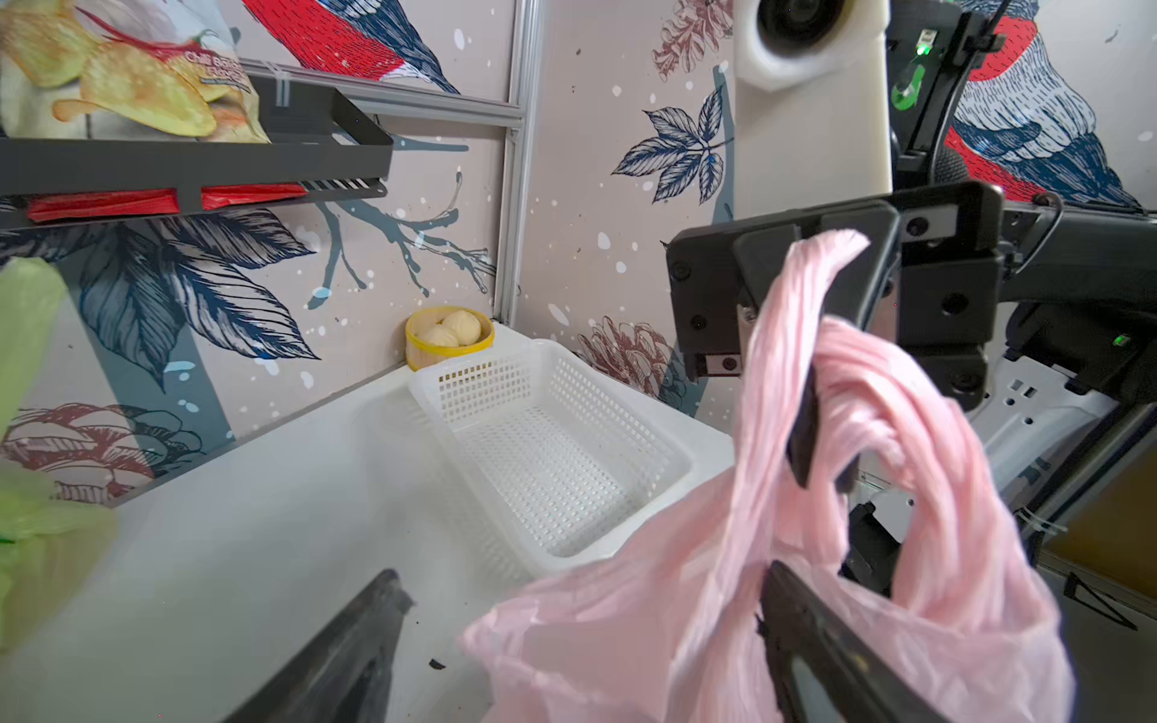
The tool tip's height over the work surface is 357 mm.
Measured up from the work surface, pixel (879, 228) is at 433 mm.
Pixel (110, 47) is 422 mm above the work surface.
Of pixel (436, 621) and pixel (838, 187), pixel (838, 187) is higher.
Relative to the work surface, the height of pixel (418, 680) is 0 mm.
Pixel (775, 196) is 432 mm above the work surface.
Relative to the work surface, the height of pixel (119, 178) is 349 mm.
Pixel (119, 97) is 395 mm above the work surface.
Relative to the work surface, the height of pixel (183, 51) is 426 mm.
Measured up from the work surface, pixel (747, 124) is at 451 mm.
